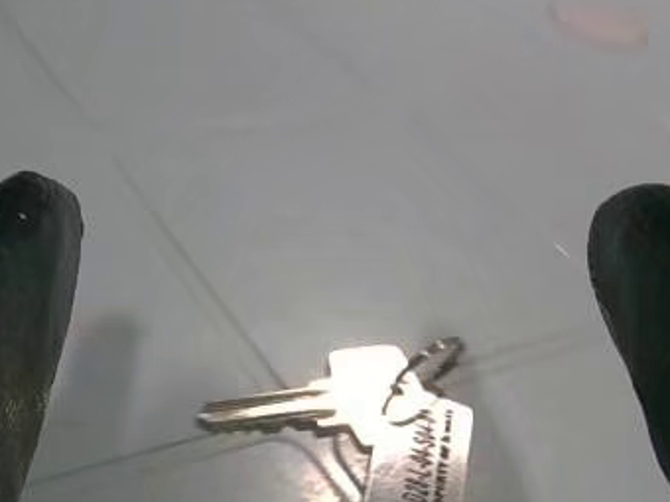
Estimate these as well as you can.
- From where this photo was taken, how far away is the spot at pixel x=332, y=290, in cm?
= 20.4
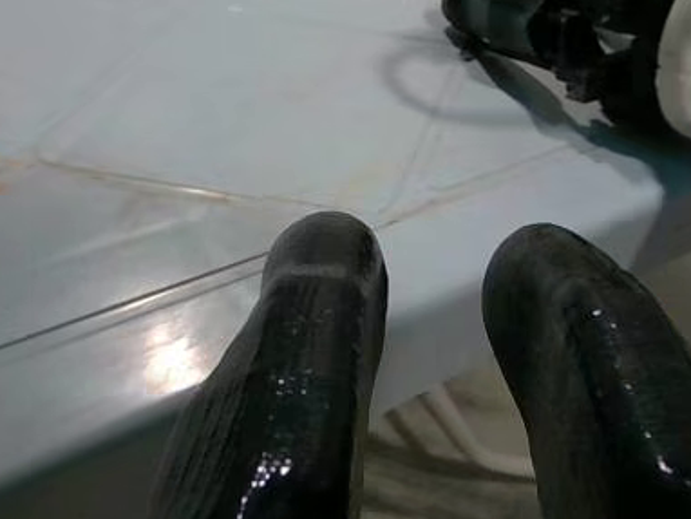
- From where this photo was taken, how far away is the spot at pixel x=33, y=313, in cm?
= 17.1
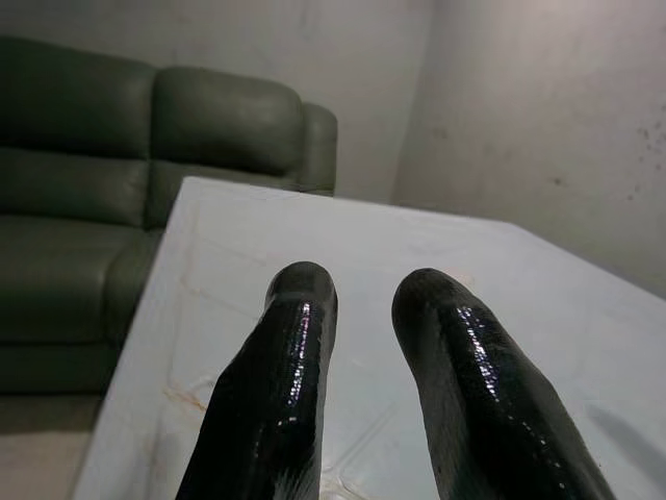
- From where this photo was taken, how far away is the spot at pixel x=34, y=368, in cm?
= 90.1
